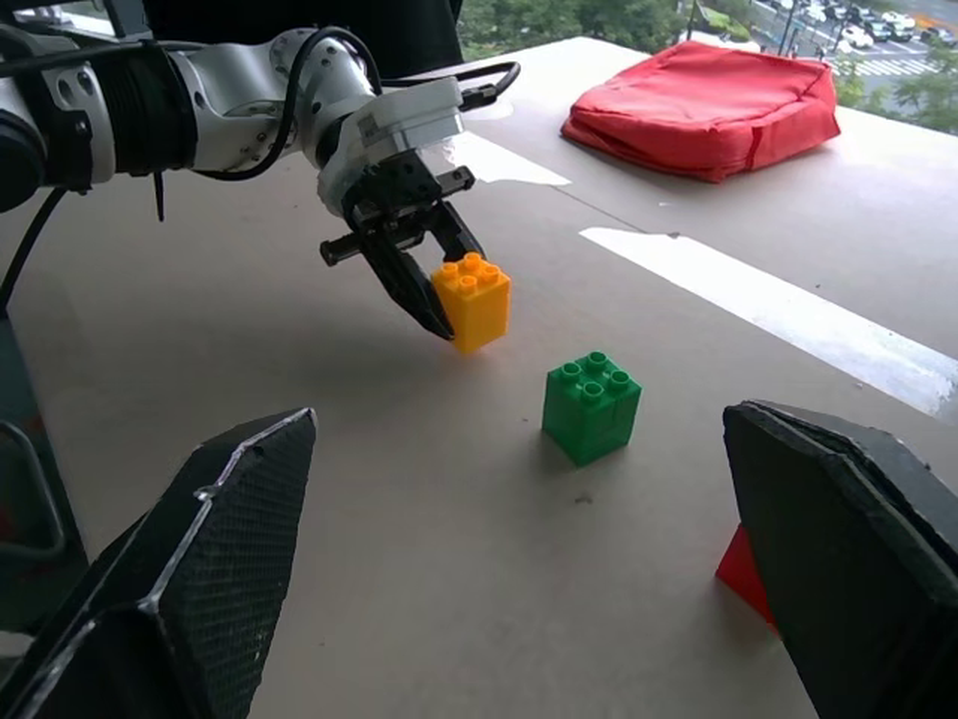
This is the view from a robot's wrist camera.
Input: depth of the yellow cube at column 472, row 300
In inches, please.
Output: 11.6
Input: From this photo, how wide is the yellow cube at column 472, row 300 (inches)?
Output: 1.4
